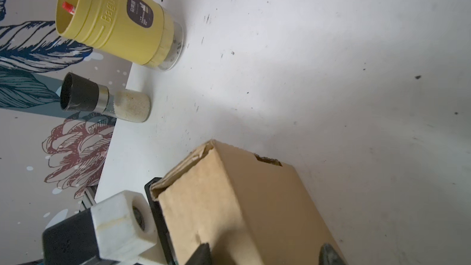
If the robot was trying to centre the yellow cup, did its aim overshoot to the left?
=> no
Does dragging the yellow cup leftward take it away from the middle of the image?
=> yes
